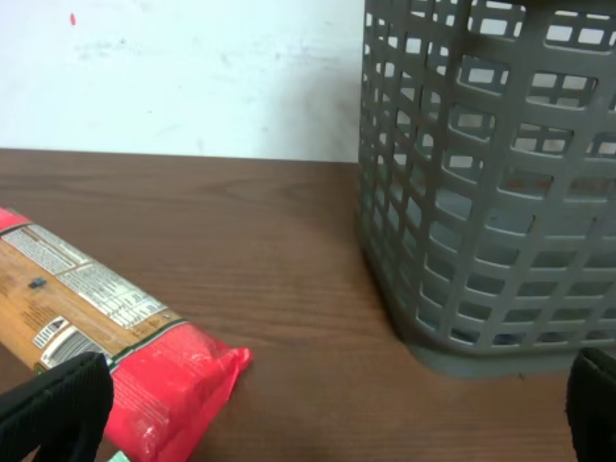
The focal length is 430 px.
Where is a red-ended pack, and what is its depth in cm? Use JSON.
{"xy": [74, 324], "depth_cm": 28.1}
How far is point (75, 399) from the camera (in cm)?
8.3
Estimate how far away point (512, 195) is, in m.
0.20
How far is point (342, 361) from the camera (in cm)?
31.6
